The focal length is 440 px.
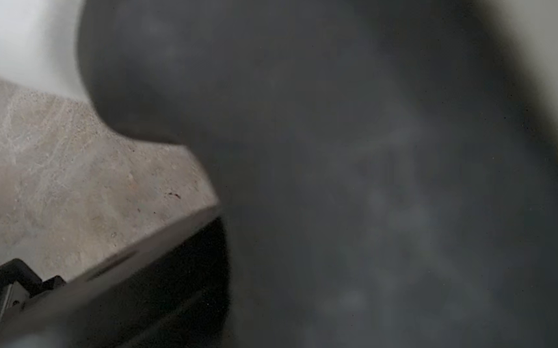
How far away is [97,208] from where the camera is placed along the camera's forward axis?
1.024ft

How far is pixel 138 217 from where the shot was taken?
0.977 ft

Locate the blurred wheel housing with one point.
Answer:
[386, 166]

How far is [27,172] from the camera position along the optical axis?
1.116 feet

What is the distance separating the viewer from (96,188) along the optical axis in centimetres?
31.2

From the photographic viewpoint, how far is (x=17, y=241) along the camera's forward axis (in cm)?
34.7

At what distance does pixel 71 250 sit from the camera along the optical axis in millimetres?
323
